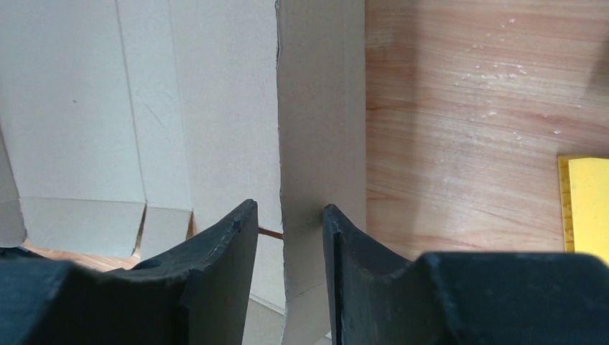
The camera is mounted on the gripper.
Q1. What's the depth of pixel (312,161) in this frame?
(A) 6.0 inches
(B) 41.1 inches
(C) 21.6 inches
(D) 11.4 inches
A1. A

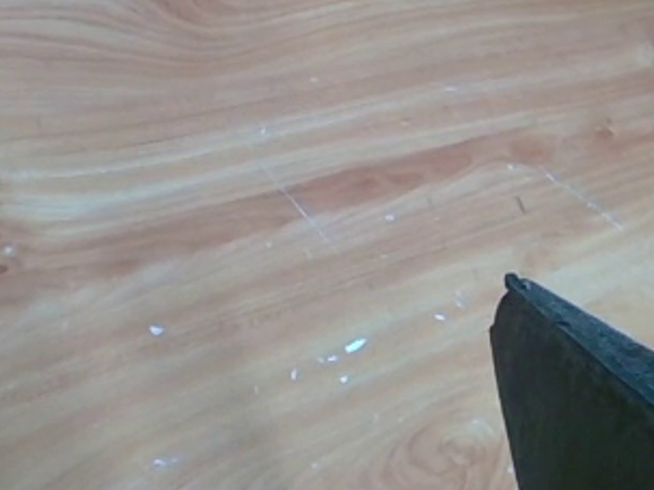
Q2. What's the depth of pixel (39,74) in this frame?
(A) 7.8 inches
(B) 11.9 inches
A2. B

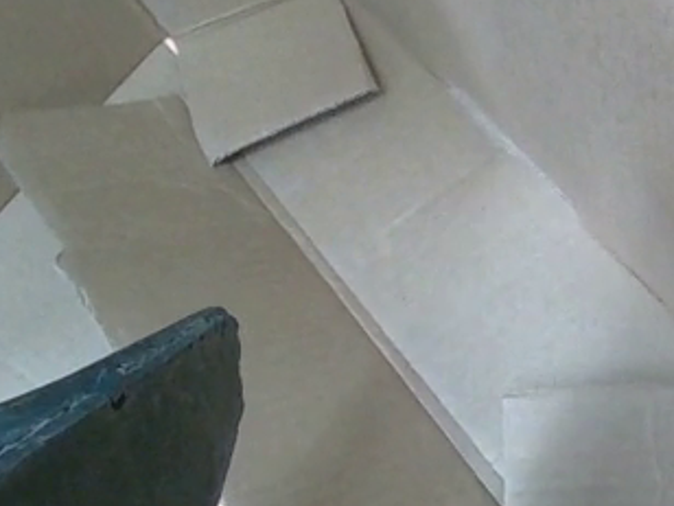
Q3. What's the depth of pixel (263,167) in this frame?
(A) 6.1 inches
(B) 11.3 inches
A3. B

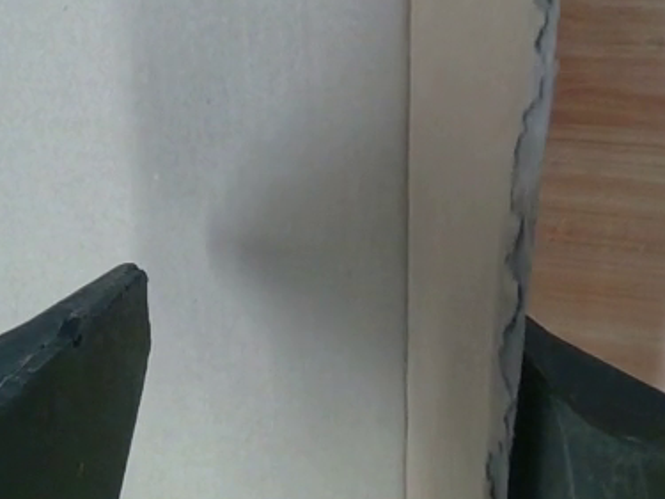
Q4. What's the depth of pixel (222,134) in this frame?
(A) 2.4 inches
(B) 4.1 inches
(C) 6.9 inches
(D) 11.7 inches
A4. C

